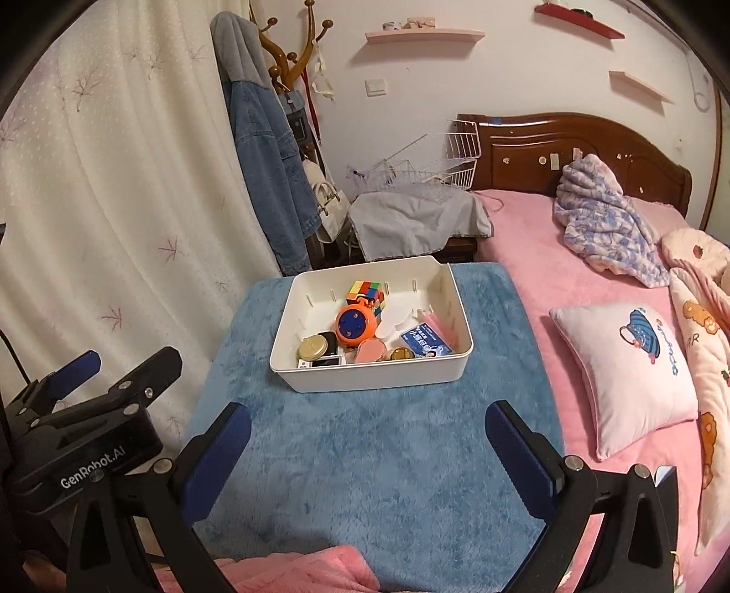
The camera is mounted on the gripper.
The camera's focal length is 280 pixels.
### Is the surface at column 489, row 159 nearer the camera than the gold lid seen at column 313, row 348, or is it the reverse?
Should be the gold lid seen at column 313, row 348.

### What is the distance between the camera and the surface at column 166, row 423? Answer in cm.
41.3 cm, roughly.

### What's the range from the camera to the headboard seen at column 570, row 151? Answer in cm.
I'd say 89.3 cm.

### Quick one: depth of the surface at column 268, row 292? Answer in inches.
It's 26.8 in away.

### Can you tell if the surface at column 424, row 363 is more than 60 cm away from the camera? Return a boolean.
false

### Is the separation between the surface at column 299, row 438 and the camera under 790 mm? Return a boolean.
true

